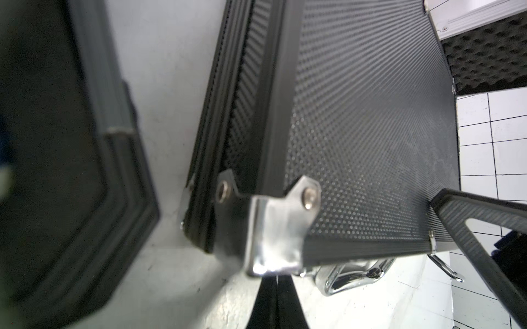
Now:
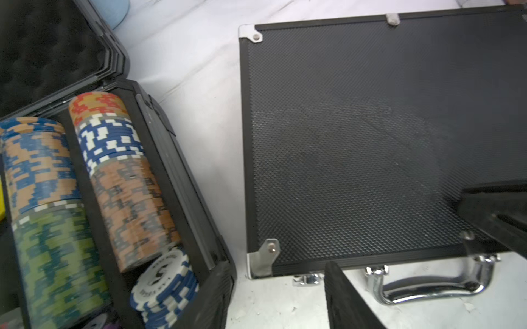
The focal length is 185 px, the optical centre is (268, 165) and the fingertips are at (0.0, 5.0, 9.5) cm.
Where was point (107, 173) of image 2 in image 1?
out of view
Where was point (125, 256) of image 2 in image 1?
out of view
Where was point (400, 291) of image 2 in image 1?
[337, 280]
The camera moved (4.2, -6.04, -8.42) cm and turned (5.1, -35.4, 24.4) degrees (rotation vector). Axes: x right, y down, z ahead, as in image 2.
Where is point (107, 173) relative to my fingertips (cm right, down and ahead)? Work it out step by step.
In image 1: out of view, so can't triangulate
Depth by eye: about 12.3 cm
Right of the camera = (x - centre x) * depth / focal length = (107 - 268) * 12.3 / 185 = -10.7 cm
Down from the camera = (y - centre y) * depth / focal length = (173 - 165) * 12.3 / 185 = 0.5 cm
From the fingertips = (right, down, depth) - fingertips = (-10.7, 0.5, 12.3) - (0.0, 5.0, 9.5) = (-10.7, -4.5, 2.8) cm
Would the fingertips close on that exact spot? no
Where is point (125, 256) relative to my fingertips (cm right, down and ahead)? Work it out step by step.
In image 1: out of view, so can't triangulate
Depth by eye: about 11.3 cm
Right of the camera: about -8.8 cm
Down from the camera: about 5.3 cm
From the fingertips = (right, down, depth) - fingertips = (-8.8, 5.3, 11.3) - (0.0, 5.0, 9.5) = (-8.8, 0.3, 1.8) cm
Would the fingertips close on that exact spot? no
